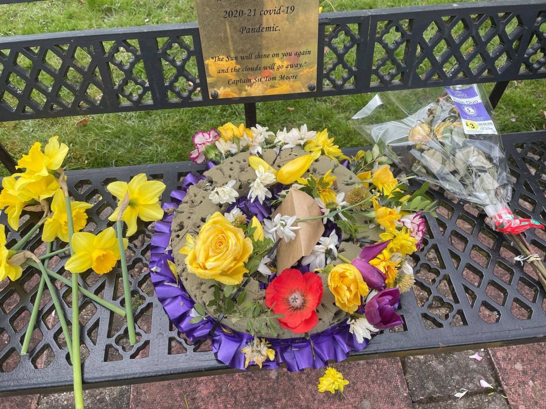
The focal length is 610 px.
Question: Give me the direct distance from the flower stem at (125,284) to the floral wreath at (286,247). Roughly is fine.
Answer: 24 cm

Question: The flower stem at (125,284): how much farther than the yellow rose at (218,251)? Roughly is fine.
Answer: 16 cm

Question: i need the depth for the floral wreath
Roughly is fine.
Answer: 75 cm

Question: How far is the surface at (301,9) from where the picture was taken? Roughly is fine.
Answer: 85 cm

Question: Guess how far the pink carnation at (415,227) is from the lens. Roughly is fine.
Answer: 81 cm

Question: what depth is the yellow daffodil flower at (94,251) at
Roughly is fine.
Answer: 81 cm

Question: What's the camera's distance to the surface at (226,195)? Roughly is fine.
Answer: 79 cm

